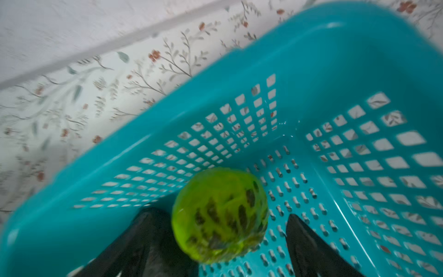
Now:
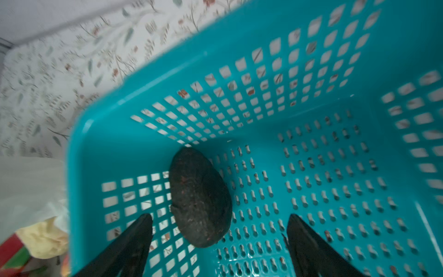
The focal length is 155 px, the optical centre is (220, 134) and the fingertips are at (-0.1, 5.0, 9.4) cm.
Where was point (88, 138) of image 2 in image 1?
[17, 246]
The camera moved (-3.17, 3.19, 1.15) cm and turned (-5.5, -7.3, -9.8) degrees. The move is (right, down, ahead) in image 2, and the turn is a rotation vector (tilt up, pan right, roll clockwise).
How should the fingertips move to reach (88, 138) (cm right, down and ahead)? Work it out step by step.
Same point in image 1: (17, 246)
Lens distortion: small, but non-square pixels can throw off triangulation
Depth by eye ≈ 11.4 cm
Right of the camera = (x - centre x) · depth / focal length = (88 - 220) · 11.4 / 155 = -9.7 cm
Down from the camera = (y - centre y) · depth / focal length = (138 - 134) · 11.4 / 155 = 0.3 cm
From the fingertips = (right, down, depth) - fingertips = (-9.7, 0.3, 11.4) - (-0.1, 5.0, 9.4) = (-9.6, -4.7, 2.0) cm
Would closing now pinch that exact spot? no
